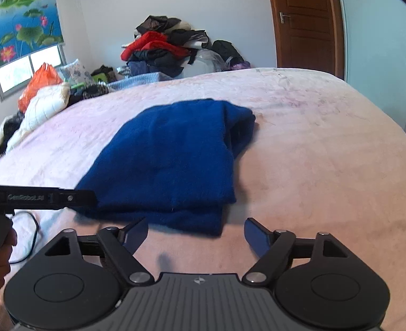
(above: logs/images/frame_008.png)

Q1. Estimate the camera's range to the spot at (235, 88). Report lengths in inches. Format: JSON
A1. {"answer_in": 20.8}

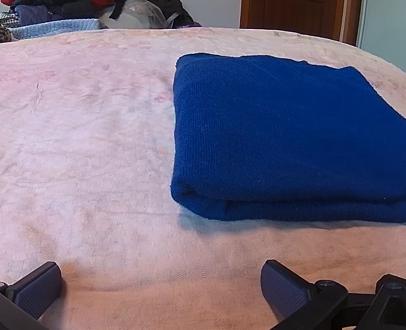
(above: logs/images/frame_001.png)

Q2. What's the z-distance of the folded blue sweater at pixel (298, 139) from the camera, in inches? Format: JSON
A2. {"answer_in": 8.0}

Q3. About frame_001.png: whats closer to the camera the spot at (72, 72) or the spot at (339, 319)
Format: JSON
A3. {"answer": "spot at (339, 319)"}

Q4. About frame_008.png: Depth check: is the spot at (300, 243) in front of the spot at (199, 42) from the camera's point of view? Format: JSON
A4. {"answer": true}

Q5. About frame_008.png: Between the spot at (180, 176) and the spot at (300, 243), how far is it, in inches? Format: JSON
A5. {"answer_in": 5.7}

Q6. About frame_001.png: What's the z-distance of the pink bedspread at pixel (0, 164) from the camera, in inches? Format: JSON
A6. {"answer_in": 8.3}

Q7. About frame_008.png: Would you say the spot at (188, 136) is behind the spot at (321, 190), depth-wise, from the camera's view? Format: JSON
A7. {"answer": true}

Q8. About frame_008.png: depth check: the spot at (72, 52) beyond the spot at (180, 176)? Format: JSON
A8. {"answer": true}

